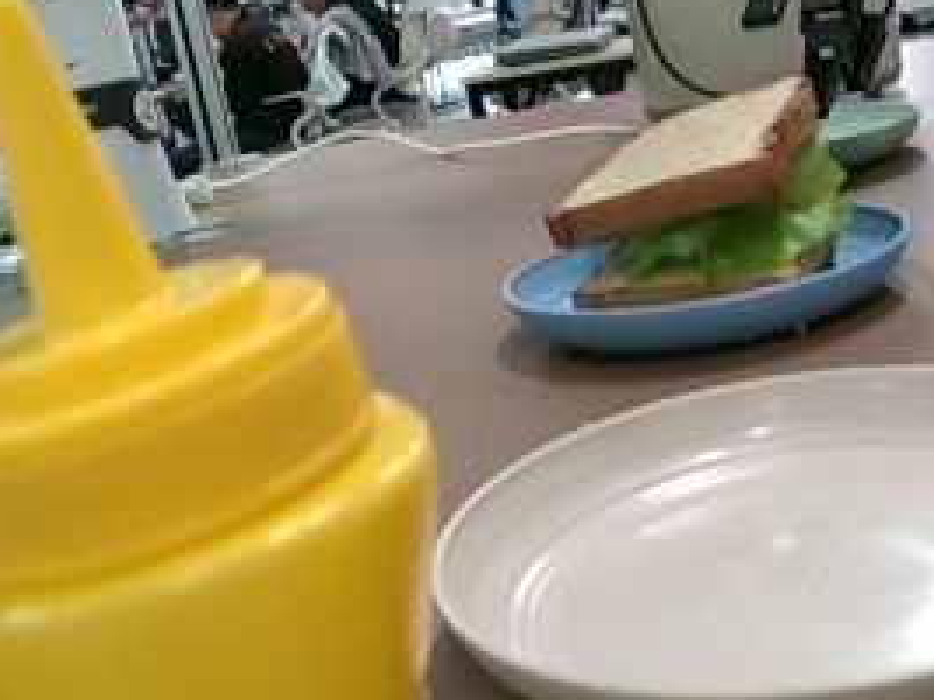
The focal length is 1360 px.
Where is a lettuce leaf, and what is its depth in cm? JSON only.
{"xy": [746, 236], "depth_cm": 63.5}
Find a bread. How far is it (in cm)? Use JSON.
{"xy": [725, 155], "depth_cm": 59.9}
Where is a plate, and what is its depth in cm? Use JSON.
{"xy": [848, 558], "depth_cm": 35.8}
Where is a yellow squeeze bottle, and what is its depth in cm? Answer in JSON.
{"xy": [180, 498], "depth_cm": 9.9}
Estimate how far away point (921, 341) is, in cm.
55.2
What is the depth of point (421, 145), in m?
1.610
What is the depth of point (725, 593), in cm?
35.2
